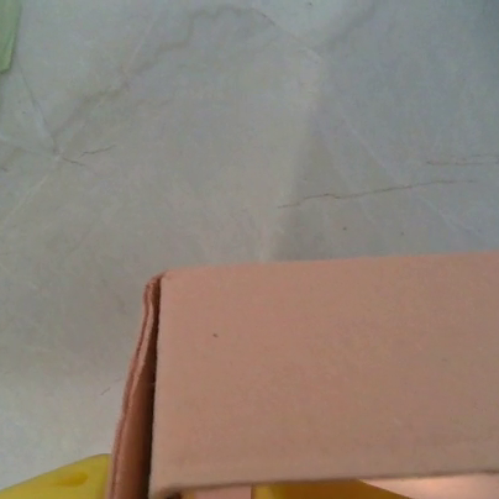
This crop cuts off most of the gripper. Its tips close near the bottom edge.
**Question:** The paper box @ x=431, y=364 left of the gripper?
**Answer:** No.

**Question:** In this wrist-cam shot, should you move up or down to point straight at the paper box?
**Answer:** Up.

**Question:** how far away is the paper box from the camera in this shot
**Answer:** 0.062 meters.

